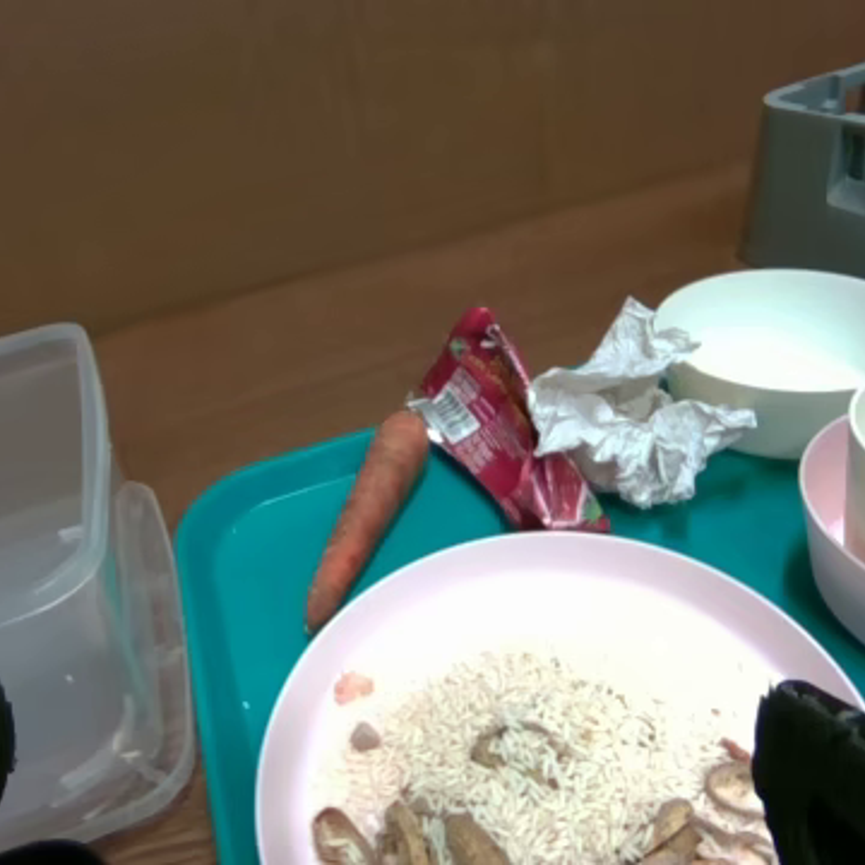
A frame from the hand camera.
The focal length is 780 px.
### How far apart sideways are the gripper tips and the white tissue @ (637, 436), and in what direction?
Right 0.106 m

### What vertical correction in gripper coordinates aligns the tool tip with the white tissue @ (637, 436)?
Down 0.073 m

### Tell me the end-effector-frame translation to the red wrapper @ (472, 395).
Right 0.044 m / down 0.086 m / forward 0.299 m

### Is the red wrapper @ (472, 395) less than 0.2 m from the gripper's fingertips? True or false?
False

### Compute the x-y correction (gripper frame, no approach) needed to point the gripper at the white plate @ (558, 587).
Right 0.066 m / down 0.112 m

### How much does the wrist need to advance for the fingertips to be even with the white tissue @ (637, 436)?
Approx. 0.224 m

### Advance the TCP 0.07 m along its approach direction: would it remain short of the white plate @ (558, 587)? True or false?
True

